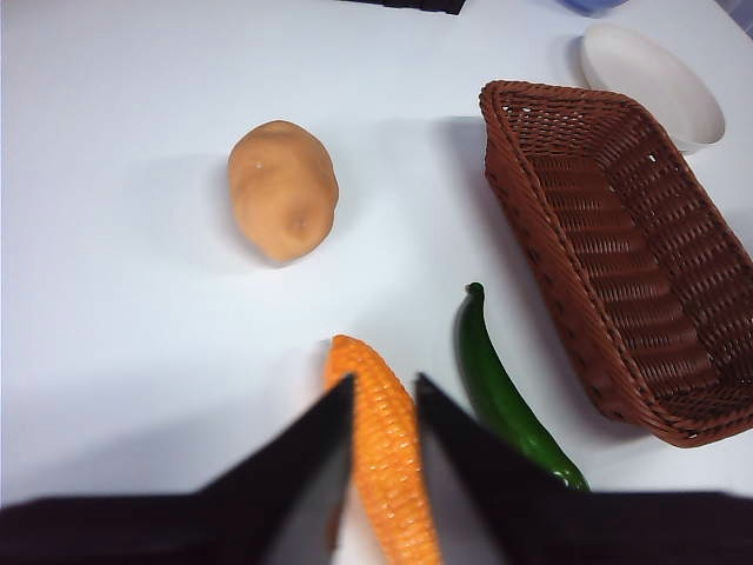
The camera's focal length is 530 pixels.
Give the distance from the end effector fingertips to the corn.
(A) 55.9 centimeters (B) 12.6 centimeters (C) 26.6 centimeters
B
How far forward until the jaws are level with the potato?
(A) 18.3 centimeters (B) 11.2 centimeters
A
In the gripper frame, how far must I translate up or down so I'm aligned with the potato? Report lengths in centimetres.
Up 1.6 centimeters.
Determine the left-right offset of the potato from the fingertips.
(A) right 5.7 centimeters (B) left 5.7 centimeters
B
